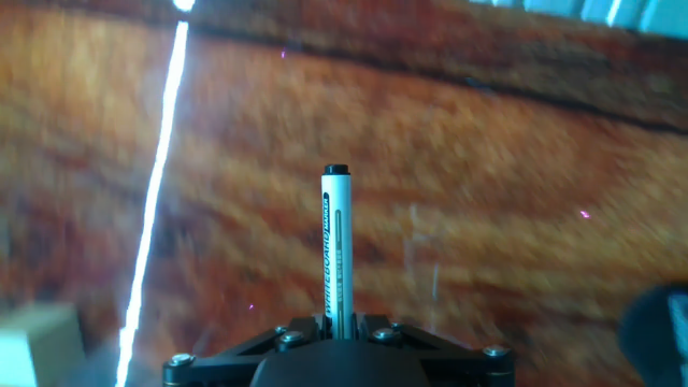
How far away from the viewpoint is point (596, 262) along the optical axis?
37.6cm

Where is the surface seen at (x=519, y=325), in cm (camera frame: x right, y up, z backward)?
(14.2, -11.2, -40.1)

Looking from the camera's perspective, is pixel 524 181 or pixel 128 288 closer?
pixel 524 181

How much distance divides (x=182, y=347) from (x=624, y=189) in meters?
0.418

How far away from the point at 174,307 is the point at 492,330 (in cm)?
29.7

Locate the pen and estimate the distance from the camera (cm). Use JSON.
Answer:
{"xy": [335, 242], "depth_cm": 15.7}

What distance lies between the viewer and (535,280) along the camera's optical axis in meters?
0.389

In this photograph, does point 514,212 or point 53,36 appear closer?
point 514,212

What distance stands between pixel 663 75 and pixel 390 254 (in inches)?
9.36

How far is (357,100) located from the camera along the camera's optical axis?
1.267 ft

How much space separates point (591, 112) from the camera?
0.352 m

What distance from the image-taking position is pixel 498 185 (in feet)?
1.240

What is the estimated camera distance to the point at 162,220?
451 mm

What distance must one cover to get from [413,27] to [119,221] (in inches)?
12.62

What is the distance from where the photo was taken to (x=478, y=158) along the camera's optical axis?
14.83 inches

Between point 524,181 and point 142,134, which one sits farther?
point 142,134

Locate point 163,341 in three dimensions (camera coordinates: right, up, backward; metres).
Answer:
(-0.183, -0.152, -0.487)

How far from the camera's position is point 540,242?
15.01 inches
